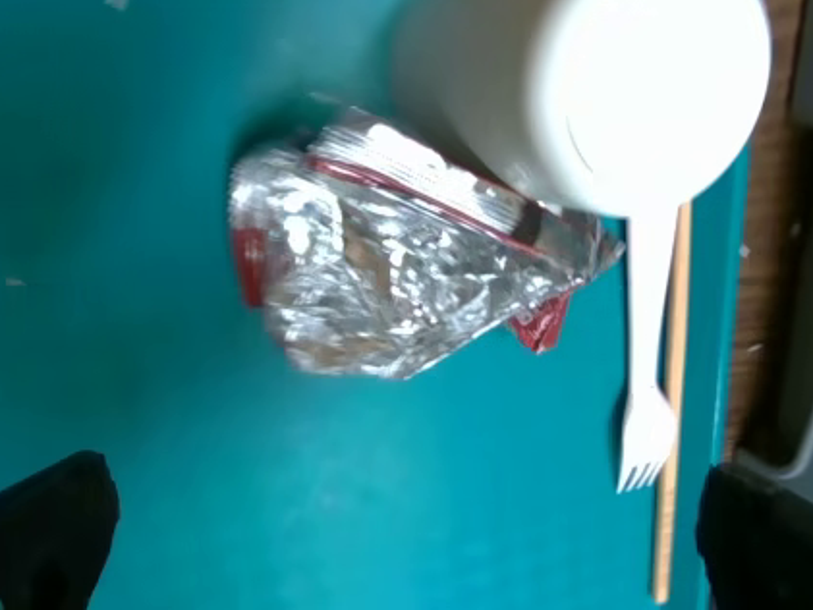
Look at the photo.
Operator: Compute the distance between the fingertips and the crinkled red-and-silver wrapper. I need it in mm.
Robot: 84
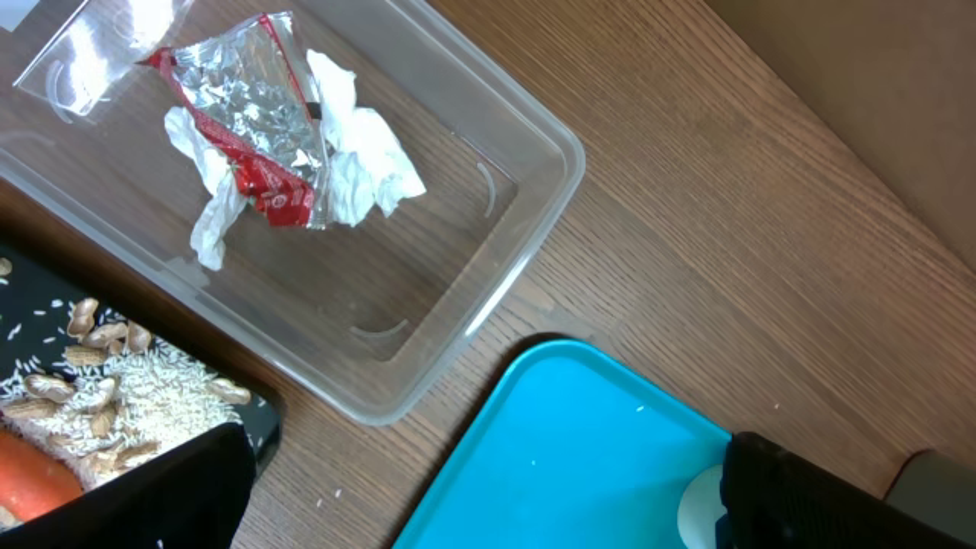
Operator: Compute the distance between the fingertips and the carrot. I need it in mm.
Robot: 333
